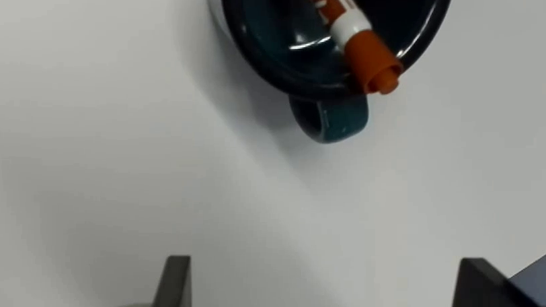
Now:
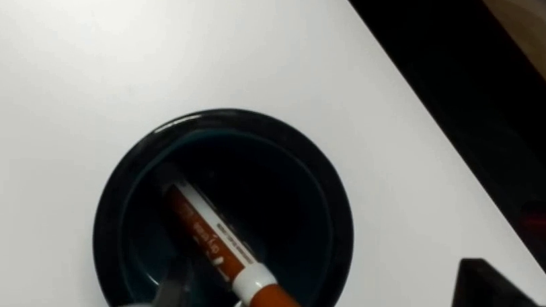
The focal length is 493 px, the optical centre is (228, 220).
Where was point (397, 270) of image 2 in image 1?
[466, 51]
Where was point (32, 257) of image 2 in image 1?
out of view
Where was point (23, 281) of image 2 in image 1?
[123, 15]
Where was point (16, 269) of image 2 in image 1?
[118, 3]
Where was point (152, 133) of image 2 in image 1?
out of view
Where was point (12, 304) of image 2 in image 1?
[113, 37]
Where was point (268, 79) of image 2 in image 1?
out of view
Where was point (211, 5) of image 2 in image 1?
out of view
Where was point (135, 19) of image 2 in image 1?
out of view
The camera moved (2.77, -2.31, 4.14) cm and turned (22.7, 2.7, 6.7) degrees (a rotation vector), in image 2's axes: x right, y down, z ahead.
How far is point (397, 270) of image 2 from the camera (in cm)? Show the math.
In image 1: (466, 51)
Lens distortion: small
Without the rotation = (466, 51) rotated by (-22.7, -2.7, -6.7) degrees = (416, 231)
Shift in y = 231 − 270 = -39 px
Pixels from centre = 231 − 220 = 11 px
Depth = (focal length × move down − pixels from centre × move ahead) ÷ shift = (493 × (-2.31) − 11 × 4.14) ÷ (-39) = (-1138.83 − 45.54) ÷ (-39) = -1184.37 ÷ (-39) = 30.4 cm
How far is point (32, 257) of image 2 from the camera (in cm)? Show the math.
In image 1: out of view, so can't triangulate
Depth by eye ≈ 26.0 cm
